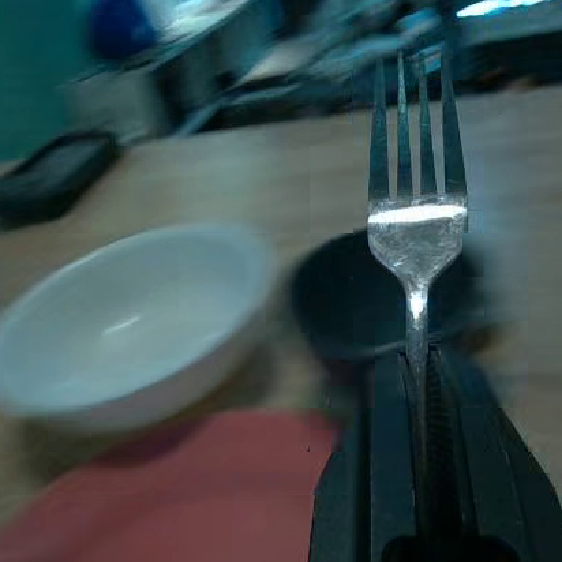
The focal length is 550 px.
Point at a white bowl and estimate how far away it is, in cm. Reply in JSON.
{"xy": [122, 338], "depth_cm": 32.9}
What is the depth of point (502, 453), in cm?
7.4
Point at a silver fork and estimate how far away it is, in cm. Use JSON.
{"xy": [415, 231], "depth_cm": 12.5}
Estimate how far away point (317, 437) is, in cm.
22.6
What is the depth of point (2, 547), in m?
0.22
